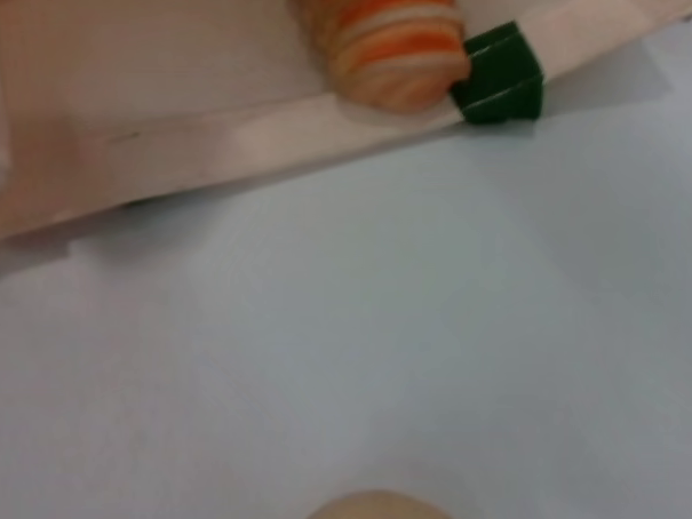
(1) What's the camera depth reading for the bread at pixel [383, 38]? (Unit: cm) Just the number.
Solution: 27.1
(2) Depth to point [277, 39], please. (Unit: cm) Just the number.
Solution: 30.5
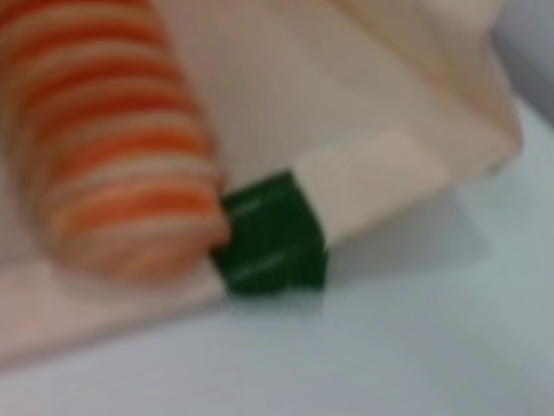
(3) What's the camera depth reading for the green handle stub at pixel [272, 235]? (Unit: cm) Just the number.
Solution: 29.9
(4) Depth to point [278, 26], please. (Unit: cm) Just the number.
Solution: 37.7
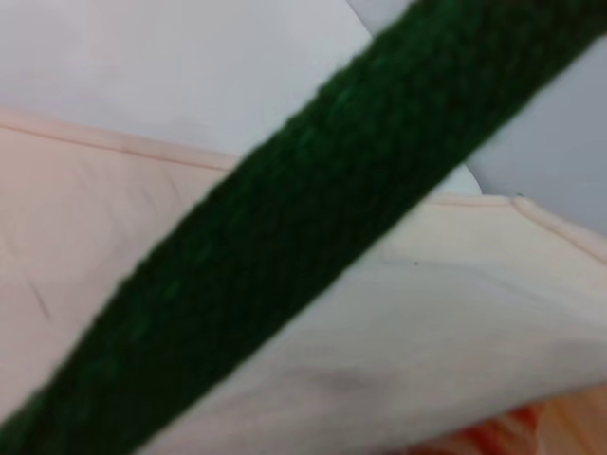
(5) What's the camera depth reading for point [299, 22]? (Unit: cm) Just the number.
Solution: 54.8
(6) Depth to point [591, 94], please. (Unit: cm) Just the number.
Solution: 42.1
